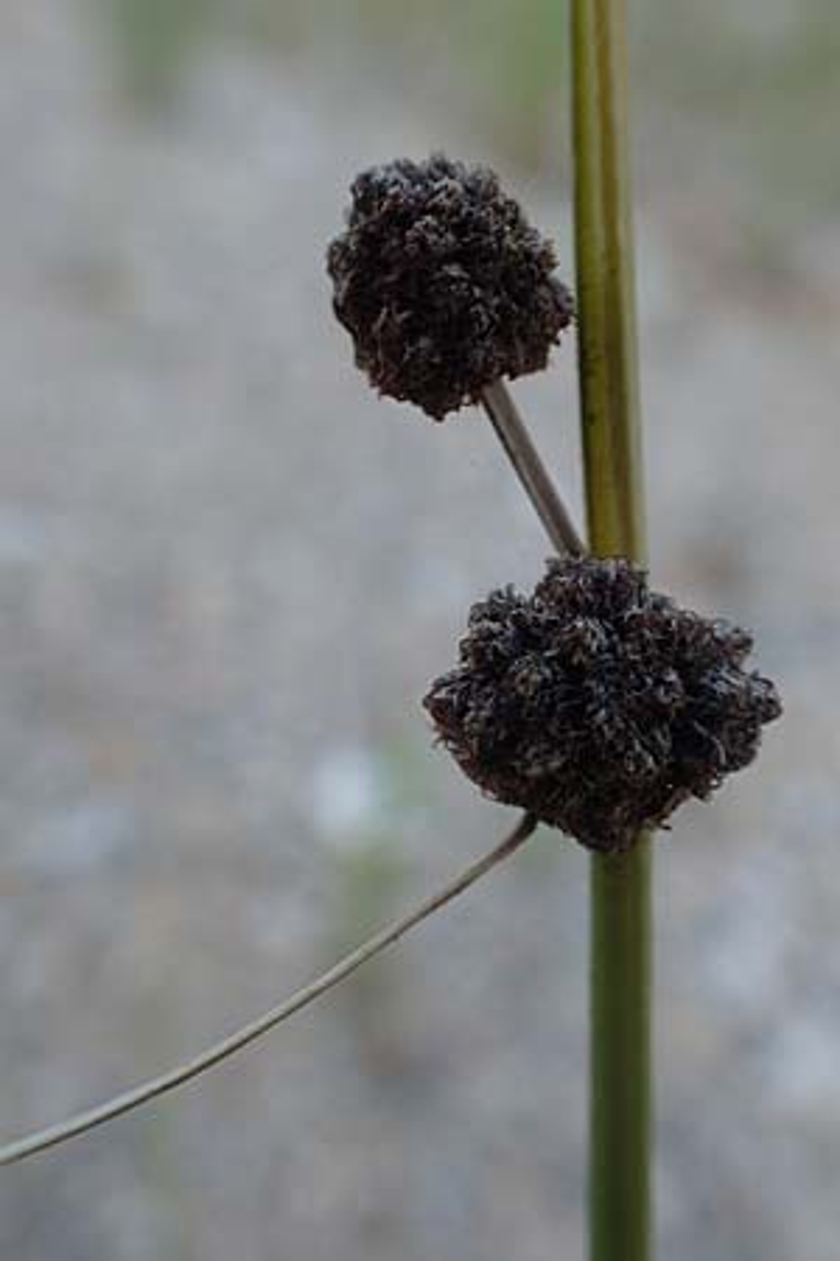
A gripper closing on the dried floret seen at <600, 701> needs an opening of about 1.1 cm.
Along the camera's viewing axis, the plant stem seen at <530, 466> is 9.3 cm out.
